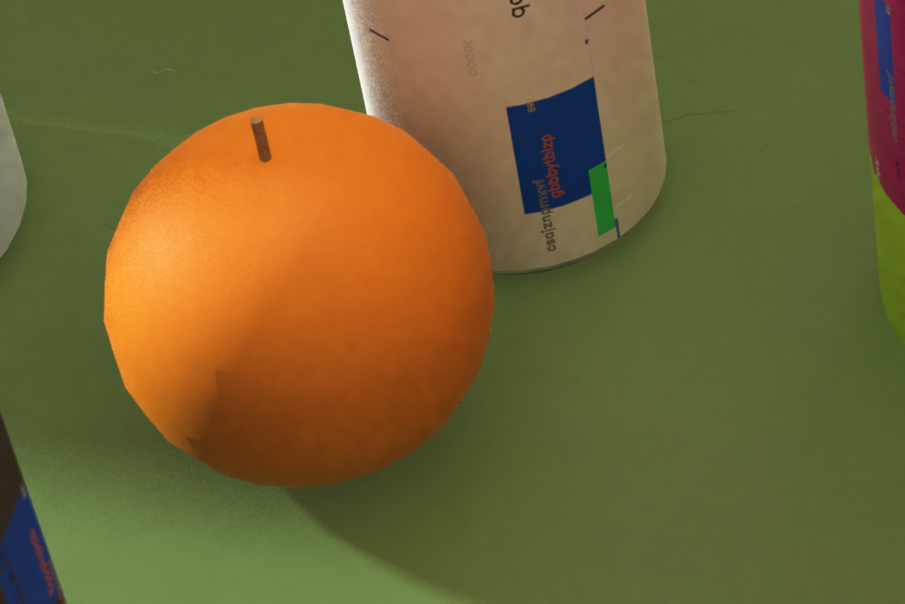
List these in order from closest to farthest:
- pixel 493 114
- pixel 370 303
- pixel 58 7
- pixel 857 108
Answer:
pixel 370 303
pixel 493 114
pixel 857 108
pixel 58 7

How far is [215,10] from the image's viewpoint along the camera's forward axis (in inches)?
31.12

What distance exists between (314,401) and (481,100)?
86 mm

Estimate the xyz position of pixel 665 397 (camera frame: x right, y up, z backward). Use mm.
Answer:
(46, -21, -662)

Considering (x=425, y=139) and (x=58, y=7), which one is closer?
(x=425, y=139)

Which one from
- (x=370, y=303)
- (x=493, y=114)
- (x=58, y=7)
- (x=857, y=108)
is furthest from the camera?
(x=58, y=7)

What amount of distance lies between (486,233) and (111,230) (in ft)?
0.329

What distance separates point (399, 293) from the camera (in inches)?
24.11

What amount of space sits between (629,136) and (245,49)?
0.440 feet

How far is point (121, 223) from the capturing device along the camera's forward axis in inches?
25.01

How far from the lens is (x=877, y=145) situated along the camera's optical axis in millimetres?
636

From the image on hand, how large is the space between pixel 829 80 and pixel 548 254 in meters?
0.092

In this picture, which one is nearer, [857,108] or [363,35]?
[363,35]

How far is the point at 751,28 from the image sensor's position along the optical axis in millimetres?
752

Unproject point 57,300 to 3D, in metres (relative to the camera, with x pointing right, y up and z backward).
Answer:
(-0.092, 0.000, -0.716)

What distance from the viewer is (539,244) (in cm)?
68.7

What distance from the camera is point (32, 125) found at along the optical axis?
0.766m

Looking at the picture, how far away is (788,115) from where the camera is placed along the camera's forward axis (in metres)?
0.726

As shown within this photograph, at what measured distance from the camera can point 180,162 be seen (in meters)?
0.631

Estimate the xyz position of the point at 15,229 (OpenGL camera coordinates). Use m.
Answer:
(-0.104, 0.017, -0.730)

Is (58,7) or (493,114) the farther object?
(58,7)

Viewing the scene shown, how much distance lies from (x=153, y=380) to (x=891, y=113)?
15.9cm

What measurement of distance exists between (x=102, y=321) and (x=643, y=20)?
0.470 ft
